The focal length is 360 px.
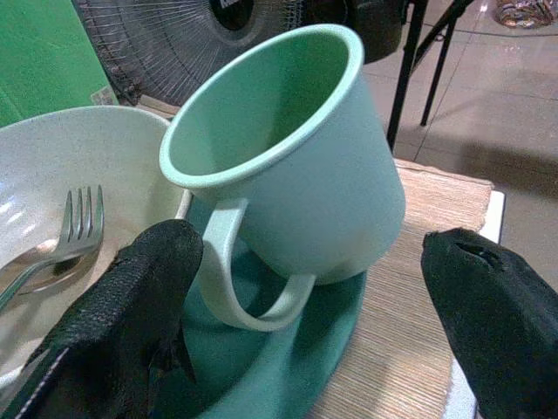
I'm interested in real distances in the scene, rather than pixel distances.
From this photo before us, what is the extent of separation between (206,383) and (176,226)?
0.091 m

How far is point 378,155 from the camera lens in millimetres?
124

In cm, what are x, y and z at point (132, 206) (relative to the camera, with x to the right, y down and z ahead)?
(-8.4, -0.1, 19.9)

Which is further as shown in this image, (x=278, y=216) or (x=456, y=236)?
(x=278, y=216)

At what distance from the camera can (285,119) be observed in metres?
0.164

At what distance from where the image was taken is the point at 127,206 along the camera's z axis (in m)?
0.200

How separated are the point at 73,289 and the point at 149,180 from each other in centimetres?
6.9

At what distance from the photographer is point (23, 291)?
172 mm

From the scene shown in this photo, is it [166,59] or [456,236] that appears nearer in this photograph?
[456,236]

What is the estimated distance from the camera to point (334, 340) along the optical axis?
133 millimetres

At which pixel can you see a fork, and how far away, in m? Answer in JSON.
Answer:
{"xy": [73, 230], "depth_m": 0.198}

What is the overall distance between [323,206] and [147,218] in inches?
4.71

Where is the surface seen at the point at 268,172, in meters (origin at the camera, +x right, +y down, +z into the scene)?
(-0.003, -0.010, 0.098)

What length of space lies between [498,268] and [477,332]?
1.4 cm

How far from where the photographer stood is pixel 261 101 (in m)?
0.158

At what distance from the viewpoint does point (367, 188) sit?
0.122m

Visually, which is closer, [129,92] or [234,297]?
[234,297]

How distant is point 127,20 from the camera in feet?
1.451
